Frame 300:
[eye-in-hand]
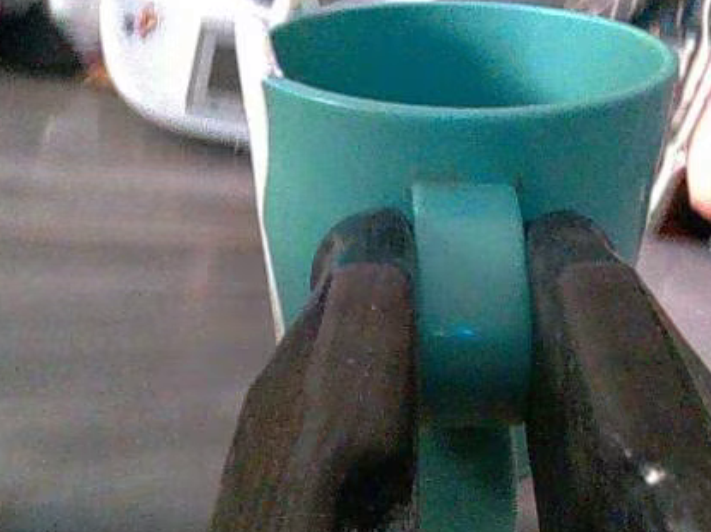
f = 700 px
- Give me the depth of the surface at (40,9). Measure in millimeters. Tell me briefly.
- It's roughly 715 millimetres from the lens.
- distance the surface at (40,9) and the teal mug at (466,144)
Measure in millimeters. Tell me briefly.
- 751 millimetres
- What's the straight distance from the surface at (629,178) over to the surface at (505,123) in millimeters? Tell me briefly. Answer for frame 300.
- Just about 31 millimetres.
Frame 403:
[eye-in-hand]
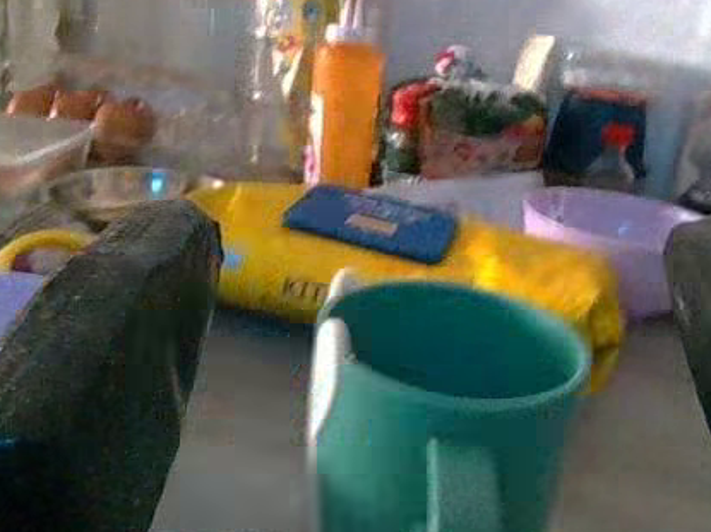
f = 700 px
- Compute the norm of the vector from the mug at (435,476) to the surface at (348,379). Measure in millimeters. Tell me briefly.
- Best guess: 34 millimetres.
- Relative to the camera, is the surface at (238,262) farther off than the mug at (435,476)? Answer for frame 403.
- Yes
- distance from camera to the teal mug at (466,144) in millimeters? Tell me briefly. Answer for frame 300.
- That's 89 millimetres.
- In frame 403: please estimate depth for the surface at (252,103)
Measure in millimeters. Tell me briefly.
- Roughly 690 millimetres.
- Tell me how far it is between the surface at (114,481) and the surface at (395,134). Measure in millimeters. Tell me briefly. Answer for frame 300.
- Around 192 millimetres.
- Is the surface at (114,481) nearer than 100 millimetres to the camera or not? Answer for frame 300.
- No
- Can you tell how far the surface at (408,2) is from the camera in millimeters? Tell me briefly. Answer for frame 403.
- It's roughly 672 millimetres from the lens.
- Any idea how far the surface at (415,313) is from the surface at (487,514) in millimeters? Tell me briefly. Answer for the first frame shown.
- ~44 millimetres
